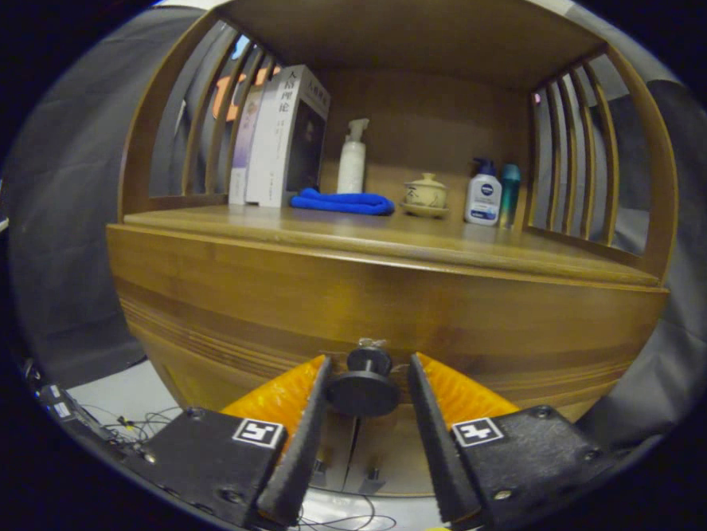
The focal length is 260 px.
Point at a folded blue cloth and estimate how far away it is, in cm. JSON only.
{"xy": [344, 202], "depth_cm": 34.6}
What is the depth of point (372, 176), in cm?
47.0
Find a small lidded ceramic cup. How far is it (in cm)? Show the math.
Position in the image: (427, 195)
Edge pixels: (404, 195), (447, 195)
Size in the image = 447 − 404 = 43 px
Real size ≈ 7.1 cm
Depth = focal length × real size ÷ size in the image = 260 × 7.1 ÷ 43 = 42.9 cm
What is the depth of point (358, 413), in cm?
10.4
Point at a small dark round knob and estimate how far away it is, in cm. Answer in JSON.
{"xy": [364, 382], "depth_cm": 10.0}
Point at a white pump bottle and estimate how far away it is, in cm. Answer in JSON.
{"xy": [351, 159], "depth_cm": 42.0}
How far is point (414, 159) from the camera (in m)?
0.45
